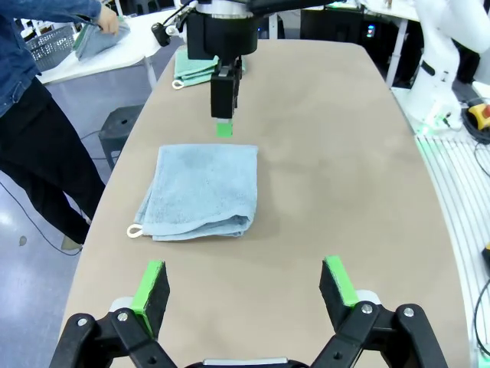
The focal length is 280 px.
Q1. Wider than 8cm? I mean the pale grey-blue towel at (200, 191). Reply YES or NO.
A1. YES

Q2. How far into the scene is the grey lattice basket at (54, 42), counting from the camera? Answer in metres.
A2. It's about 0.883m away.

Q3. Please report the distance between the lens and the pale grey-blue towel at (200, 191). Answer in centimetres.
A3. That's 44.7cm.

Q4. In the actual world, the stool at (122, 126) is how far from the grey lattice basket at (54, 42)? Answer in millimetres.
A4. Estimated: 576mm.

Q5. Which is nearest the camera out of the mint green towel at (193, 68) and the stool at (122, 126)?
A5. The mint green towel.

